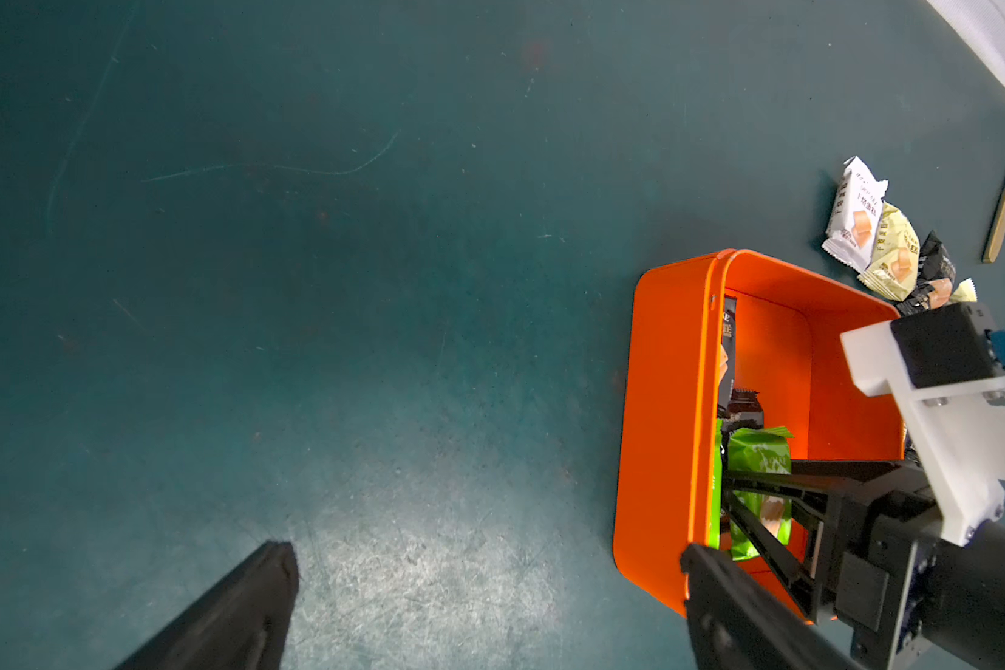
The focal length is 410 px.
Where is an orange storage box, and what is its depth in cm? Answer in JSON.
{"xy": [793, 316], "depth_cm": 30.9}
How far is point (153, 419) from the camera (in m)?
0.157
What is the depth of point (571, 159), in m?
0.237
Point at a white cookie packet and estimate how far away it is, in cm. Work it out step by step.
Position in the image: (857, 207)
Edge pixels: (843, 263), (869, 169)
Size in pixels = √((869 − 843)² + (263 − 169)²) = 98 px
Actual size ≈ 8.0 cm
Distance = focal length × actual size / size in pixels = 410 × 8.0 / 98 = 33.5 cm
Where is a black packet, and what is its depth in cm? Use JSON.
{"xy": [930, 293], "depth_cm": 37.3}
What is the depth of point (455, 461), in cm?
20.3
